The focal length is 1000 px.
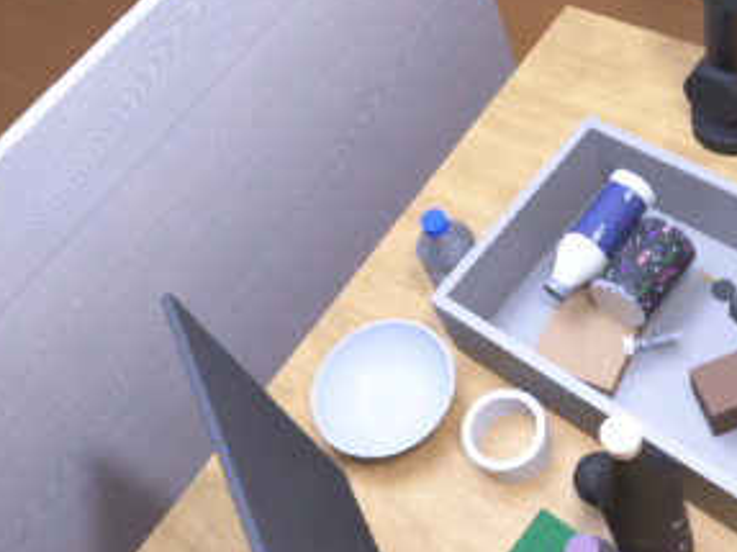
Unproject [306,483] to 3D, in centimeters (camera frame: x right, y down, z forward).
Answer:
(-4.8, 16.9, 83.7)

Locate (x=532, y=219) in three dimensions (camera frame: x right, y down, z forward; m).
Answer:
(0.194, -0.066, 1.168)

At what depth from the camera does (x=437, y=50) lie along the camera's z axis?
1522mm

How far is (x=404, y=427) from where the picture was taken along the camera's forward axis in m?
1.172

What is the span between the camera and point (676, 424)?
41.79 inches

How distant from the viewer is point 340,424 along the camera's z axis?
1180mm

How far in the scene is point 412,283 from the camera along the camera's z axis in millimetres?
1279

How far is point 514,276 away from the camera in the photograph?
120.0cm

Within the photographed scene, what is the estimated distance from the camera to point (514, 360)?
1.059 metres

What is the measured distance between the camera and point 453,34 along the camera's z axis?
60.46 inches

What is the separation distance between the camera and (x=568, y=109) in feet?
4.410
